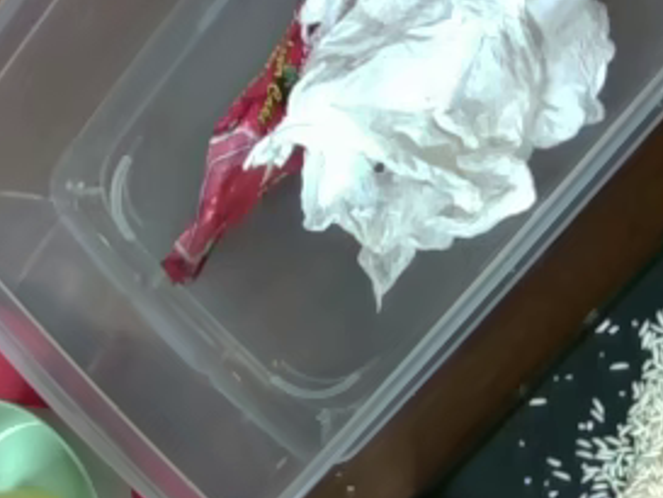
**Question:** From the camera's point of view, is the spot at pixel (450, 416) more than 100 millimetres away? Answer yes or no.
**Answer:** Yes.

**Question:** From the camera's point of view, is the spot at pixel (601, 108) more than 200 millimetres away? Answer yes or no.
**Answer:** Yes.

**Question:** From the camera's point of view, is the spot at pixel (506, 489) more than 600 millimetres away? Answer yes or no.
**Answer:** No.

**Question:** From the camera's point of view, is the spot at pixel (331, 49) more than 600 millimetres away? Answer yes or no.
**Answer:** No.

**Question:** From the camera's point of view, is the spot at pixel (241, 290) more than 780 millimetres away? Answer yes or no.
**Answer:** No.

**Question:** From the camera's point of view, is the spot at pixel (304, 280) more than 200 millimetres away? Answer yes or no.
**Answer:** Yes.

